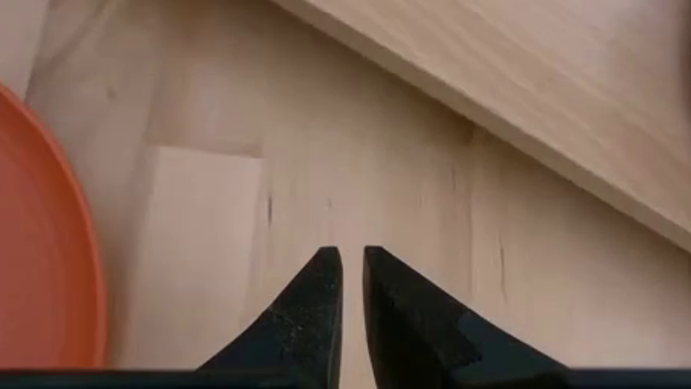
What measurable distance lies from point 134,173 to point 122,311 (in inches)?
1.99

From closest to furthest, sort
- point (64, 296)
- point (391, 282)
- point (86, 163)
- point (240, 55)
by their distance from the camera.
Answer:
point (391, 282), point (64, 296), point (86, 163), point (240, 55)

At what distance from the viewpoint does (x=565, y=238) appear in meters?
0.225

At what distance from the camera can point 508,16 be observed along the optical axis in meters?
0.188

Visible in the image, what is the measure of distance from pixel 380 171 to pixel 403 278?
0.121 metres

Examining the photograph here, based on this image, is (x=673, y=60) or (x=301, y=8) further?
(x=673, y=60)

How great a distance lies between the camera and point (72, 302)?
15.3 cm

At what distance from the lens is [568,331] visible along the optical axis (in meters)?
0.215

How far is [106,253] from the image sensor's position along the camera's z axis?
0.171 m

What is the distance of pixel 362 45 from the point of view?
0.170 meters

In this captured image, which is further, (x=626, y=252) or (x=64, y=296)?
(x=626, y=252)

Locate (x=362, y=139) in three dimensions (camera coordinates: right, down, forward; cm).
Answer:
(0.7, -2.3, 20.9)

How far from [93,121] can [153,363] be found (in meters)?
0.092

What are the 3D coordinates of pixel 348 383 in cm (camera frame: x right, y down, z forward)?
(0.1, 7.0, 18.6)

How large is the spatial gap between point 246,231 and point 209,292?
26 millimetres

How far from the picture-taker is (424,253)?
205mm

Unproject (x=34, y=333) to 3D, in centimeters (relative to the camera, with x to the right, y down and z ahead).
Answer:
(-9.9, 4.4, 15.1)

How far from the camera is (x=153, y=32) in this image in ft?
0.639

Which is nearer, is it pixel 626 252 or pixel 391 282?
pixel 391 282

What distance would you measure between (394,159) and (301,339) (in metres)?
0.152

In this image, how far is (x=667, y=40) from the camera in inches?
8.16

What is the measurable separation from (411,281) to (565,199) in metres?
0.168

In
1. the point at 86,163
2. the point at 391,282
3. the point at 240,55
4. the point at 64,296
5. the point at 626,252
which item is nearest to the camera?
the point at 391,282
